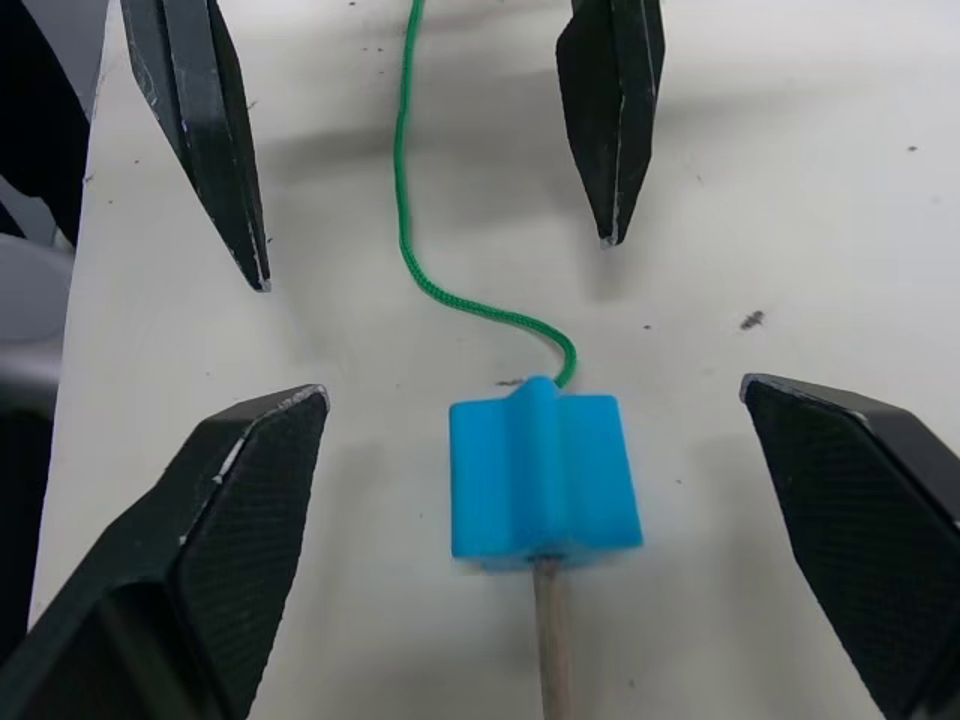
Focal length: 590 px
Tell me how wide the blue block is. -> 31 mm
